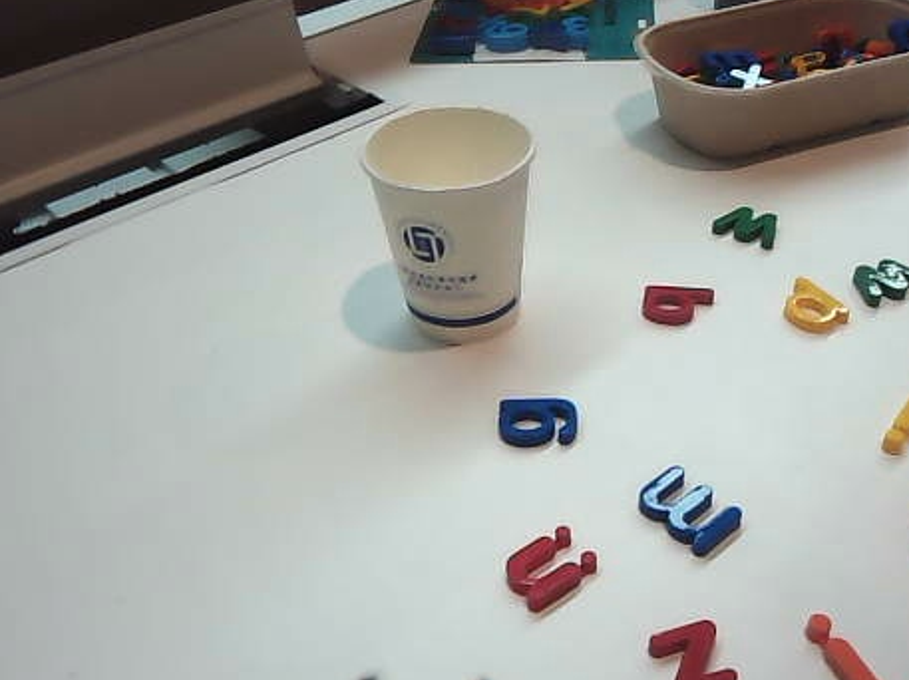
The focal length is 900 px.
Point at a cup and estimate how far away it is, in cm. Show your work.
Pixel: (446, 170)
Edges: (448, 108), (448, 340)
Span in the image = 340 - 108 = 232 px
Real span ≈ 10.3 cm
Distance from the camera = focal length · real span / span in the image = 900 · 10.3 / 232 = 40.0 cm
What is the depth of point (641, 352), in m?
0.40
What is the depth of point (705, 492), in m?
0.33
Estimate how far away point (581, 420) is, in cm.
36.6
